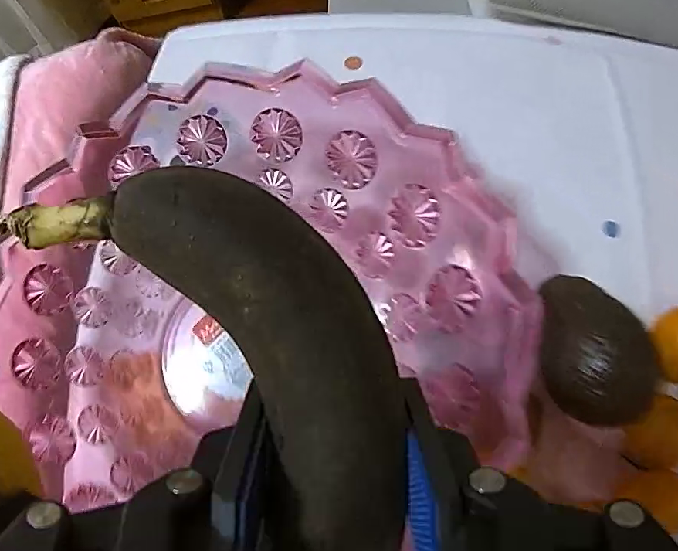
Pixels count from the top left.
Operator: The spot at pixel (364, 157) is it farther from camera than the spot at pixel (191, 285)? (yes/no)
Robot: yes
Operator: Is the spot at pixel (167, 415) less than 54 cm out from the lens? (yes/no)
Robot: yes
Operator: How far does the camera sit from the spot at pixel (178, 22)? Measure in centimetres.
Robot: 118.1 cm
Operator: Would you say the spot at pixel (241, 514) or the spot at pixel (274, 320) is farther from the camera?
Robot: the spot at pixel (274, 320)
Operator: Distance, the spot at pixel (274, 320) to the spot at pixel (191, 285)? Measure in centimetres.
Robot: 2.4 cm
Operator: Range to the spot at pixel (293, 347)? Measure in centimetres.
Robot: 9.9 cm
